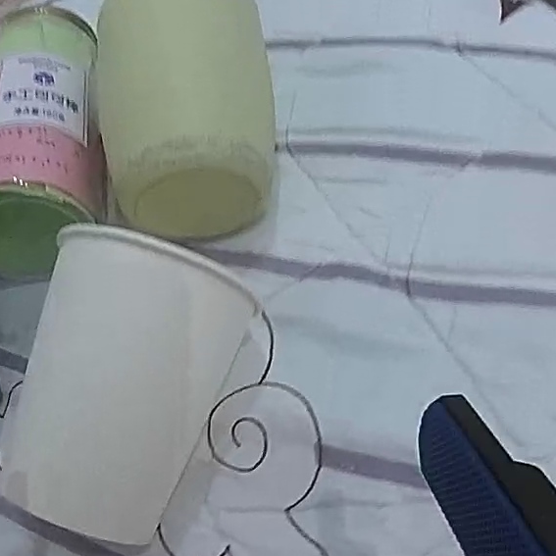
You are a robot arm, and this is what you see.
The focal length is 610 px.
the white paper cup near (142, 323) width, estimated ... 2.2 inches
camera depth of the white paper cup near (142, 323) ... 6.6 inches
